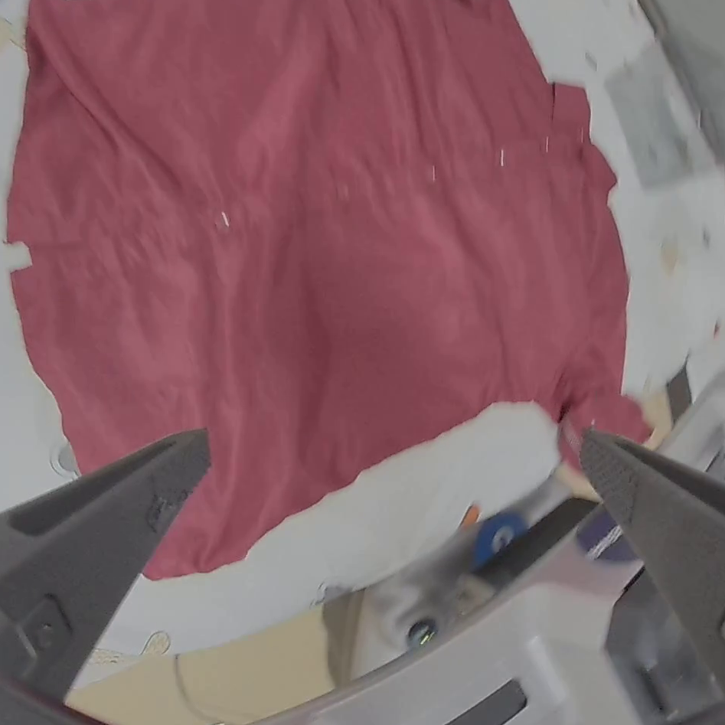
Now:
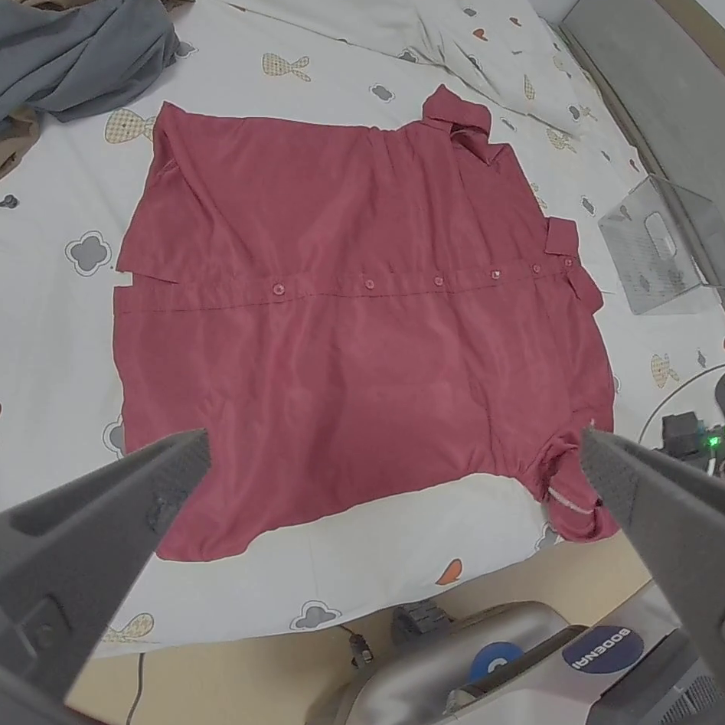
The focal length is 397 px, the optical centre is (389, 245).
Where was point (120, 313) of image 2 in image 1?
[24, 305]
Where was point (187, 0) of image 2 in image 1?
out of view
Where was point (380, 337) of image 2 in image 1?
[363, 261]
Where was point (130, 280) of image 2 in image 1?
[26, 255]
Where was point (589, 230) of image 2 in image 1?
[596, 93]
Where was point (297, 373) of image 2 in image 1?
[264, 334]
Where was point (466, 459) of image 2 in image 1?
[480, 395]
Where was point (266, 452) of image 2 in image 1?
[244, 442]
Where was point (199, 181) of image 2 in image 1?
[88, 91]
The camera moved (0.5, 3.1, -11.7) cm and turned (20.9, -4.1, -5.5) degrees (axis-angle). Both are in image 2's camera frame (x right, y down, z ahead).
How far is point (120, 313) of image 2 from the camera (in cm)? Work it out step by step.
Same point in image 1: (24, 305)
Lens distortion: too large to triangulate
Depth ≈ 32.0 cm
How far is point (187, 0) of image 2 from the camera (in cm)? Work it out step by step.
Same point in image 1: out of view, so can't triangulate
Depth ≈ 57.9 cm
